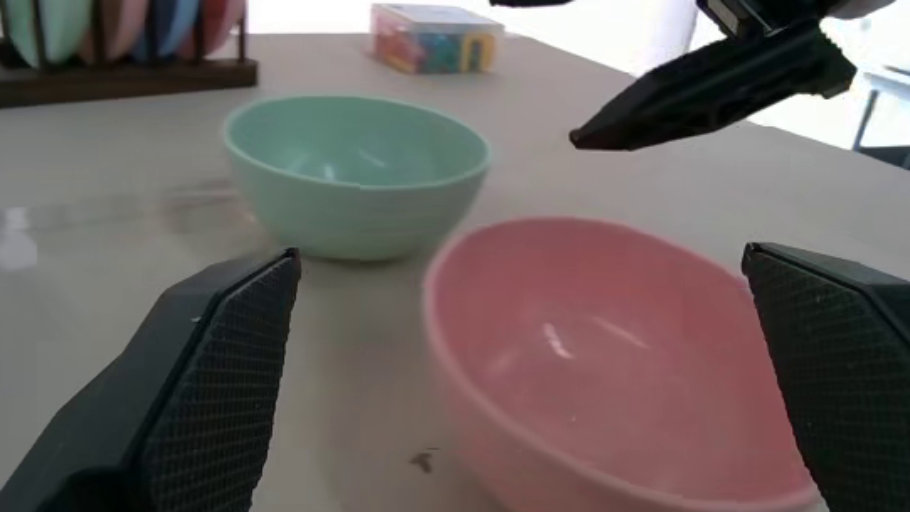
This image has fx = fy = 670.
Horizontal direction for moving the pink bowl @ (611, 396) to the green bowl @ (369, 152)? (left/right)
Left.
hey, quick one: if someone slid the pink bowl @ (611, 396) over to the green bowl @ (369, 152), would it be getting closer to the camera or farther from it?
Farther.
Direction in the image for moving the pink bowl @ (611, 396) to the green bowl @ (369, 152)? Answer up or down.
Up.
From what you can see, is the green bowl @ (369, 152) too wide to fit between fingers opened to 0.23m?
No.
